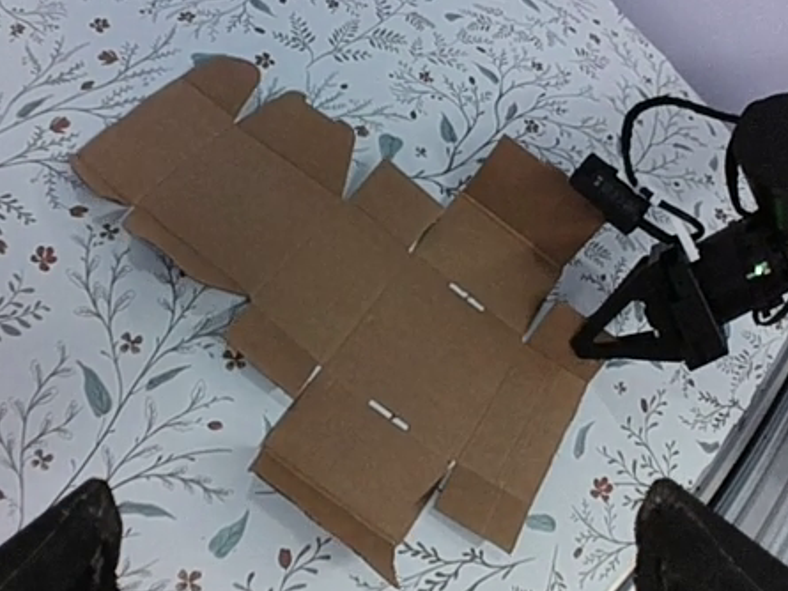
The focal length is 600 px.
- Tell me how much farther the gripper must advance to line up with the box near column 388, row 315.
- 264 mm forward.
- how far left or right do the fingers have to go to be in line with the box
- 6 mm to the right, roughly.
